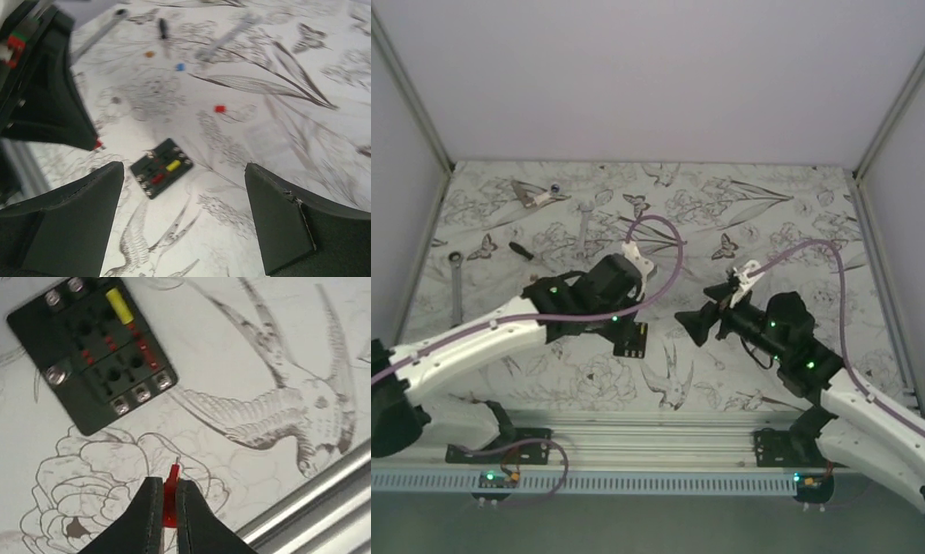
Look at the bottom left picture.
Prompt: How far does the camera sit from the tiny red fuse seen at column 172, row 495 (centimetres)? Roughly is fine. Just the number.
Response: 13

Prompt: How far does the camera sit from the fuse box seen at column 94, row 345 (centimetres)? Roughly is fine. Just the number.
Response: 25

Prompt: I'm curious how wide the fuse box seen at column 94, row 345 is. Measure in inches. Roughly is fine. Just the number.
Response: 3

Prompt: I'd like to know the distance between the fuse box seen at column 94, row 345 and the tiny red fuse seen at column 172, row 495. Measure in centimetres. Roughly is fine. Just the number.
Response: 15

